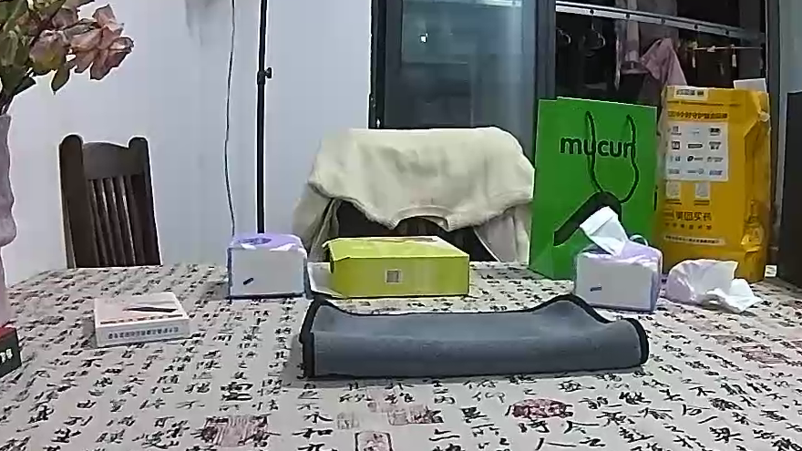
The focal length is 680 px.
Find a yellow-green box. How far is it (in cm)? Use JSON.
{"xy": [397, 265], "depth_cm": 83.7}
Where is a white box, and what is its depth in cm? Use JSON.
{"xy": [141, 317], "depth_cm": 62.5}
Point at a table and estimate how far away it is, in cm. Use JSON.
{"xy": [363, 445], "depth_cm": 41.3}
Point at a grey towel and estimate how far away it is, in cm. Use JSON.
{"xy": [469, 342], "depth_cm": 55.0}
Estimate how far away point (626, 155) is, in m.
0.975
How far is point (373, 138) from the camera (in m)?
1.763
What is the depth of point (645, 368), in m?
0.584
